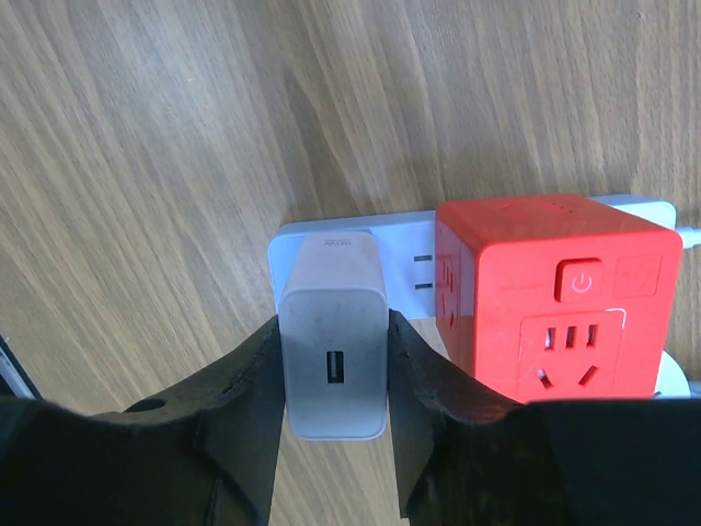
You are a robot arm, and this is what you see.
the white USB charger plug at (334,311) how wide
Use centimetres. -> 3.1 centimetres
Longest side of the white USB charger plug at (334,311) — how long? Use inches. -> 2.9 inches
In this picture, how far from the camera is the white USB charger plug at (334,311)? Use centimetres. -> 12.2 centimetres
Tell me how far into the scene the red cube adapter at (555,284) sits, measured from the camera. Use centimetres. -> 12.4 centimetres
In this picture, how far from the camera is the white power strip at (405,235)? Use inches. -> 7.0 inches
